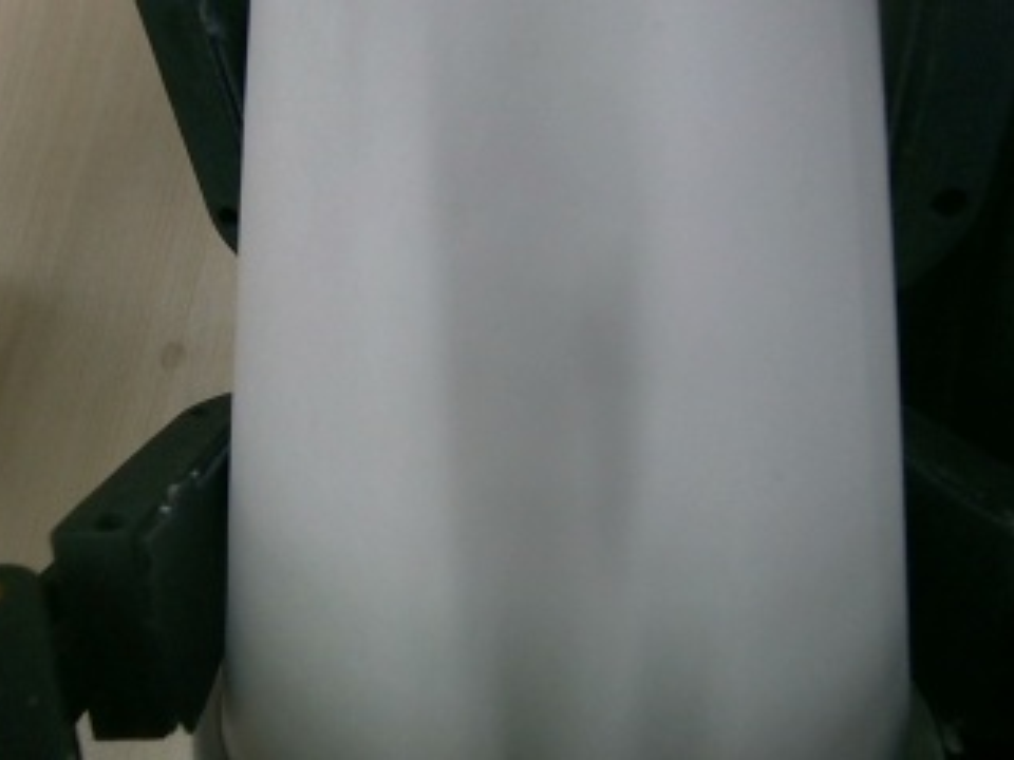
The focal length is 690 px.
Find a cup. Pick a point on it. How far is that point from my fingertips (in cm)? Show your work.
Where the fingertips would meet: at (531, 426), depth ≈ 11.4 cm
Cup: at (562, 381), depth ≈ 5.3 cm
Ahead = object depth − fingertip depth = 5.3 − 11.4 = -6.1 cm
Right of the fingertips ≈ -0.3 cm
Down from the fingertips ≈ -0.7 cm
Distance = √(ahead² + right² + down²) = √((-6.1)² + (-0.3)² + (-0.7)²) = 6.1 cm
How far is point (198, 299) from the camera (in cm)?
15.8
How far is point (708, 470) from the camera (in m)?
0.053
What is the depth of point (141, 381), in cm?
15.3
